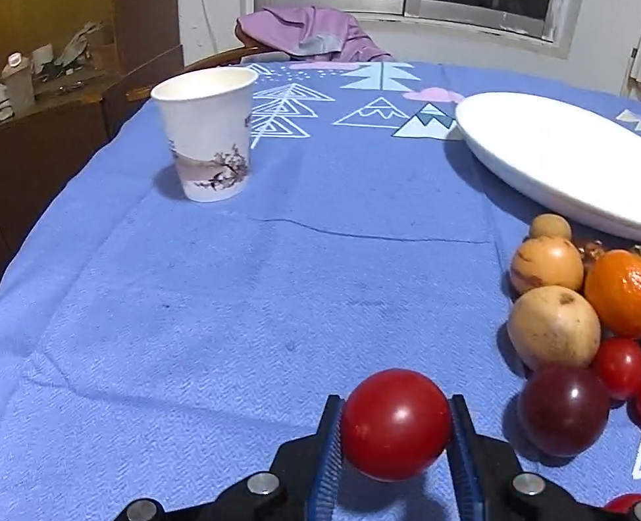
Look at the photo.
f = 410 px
Query: I need to know which of point 512,40 and point 185,321 is farther from the camera.
Result: point 512,40
Query: I need to know which of point 428,154 and point 579,520 is farther from the camera.
Result: point 428,154
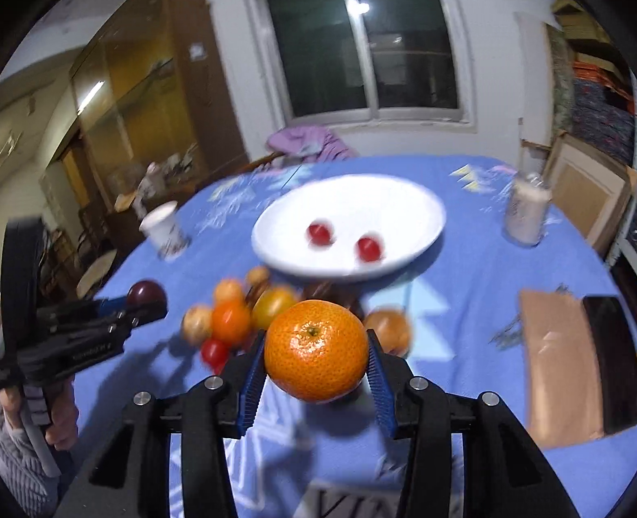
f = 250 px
Query: I need to know which of point 246,373 and point 241,75 is farther from the camera.
Result: point 241,75
Query: I need to know which of point 109,189 and point 208,140 is farther from the camera.
Result: point 109,189
